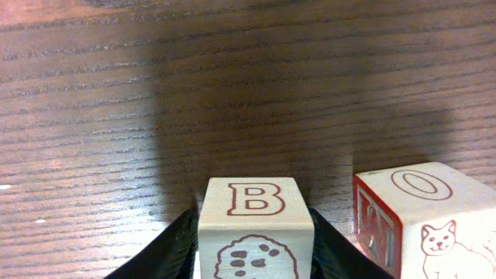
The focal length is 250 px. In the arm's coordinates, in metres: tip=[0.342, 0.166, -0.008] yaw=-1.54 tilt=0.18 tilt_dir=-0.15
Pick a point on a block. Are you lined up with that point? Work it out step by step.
Block: pixel (256, 224)
Where the gripper would land: (245, 230)
Gap right in the image ≈ 0.003 m
Gap up in the image ≈ 0.017 m
Image right, in the arm's axes = (cos(yaw), sin(yaw)) = (cos(-1.54), sin(-1.54)) = (0.031, -1.000)
Image up, in the arm's axes = (-sin(yaw), cos(yaw)) = (1.000, 0.031)
Move = gap right · image right + gap up · image up = 0.003 · (0.031, -1.000) + 0.017 · (1.000, 0.031) = (0.017, -0.002) m
Target = tip + move = (0.342, 0.166) + (0.017, -0.002) = (0.359, 0.164) m
Length of the move = √(0.017² + (-0.002)²) = 0.017 m
Lined up (within 0.02 m)? 0.017 < 0.02, so yes
